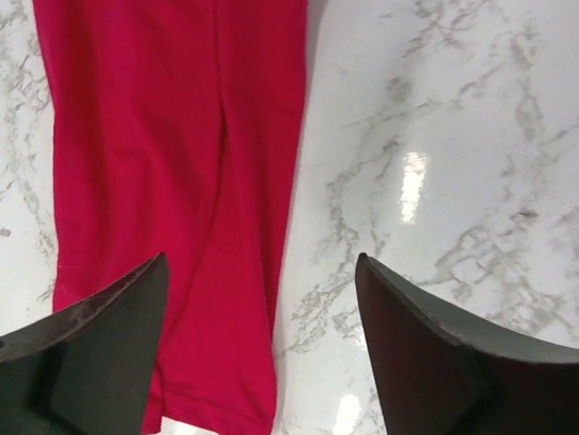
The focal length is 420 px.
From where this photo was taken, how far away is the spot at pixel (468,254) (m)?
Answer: 0.243 m or so.
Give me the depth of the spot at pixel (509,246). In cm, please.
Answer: Roughly 23.9 cm.
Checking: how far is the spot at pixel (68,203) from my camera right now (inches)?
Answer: Looks like 10.2 in.
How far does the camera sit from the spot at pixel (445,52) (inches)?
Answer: It's 8.5 in away.
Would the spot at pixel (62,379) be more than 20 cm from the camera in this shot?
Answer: No.
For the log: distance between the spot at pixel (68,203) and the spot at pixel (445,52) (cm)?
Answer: Best guess: 23.8 cm.
